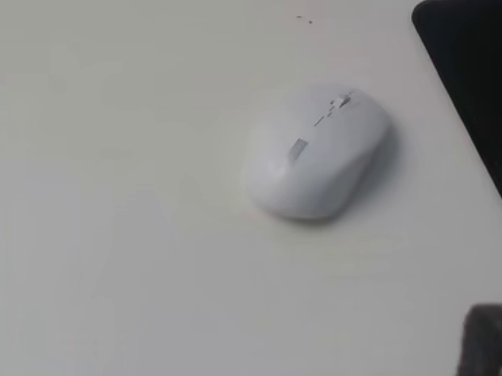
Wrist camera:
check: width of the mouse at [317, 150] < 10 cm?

yes

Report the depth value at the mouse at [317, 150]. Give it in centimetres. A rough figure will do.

46

